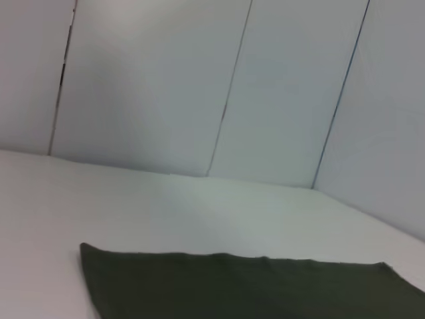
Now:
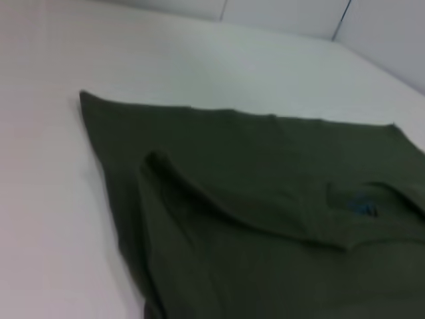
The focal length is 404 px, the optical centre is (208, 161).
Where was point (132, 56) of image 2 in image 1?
[129, 210]
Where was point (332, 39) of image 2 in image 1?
[311, 187]
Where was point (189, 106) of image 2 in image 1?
[184, 252]
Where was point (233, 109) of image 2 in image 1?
[226, 253]
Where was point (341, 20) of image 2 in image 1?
[317, 170]
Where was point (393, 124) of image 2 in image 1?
[383, 262]
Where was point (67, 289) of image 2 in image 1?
out of view
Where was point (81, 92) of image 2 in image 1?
[81, 245]
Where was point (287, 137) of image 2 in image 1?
[281, 279]
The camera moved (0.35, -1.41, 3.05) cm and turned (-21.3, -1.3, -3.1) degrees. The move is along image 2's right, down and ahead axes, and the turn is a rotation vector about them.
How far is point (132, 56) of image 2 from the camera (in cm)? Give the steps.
Match in image 1: (129, 210)
Lens distortion: small
Corrected for the turn = (129, 210) rotated by (21.3, 1.3, 3.1) degrees = (138, 53)
Disparity in x = 138 − 132 = 6 px, too small to triangulate
Depth ≈ 63.1 cm
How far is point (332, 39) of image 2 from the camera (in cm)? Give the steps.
Match in image 1: (311, 187)
Lens distortion: small
Corrected for the turn = (311, 187) rotated by (21.3, 1.3, 3.1) degrees = (328, 39)
Disparity in x = 328 − 332 = -4 px, too small to triangulate
Depth ≈ 118.3 cm
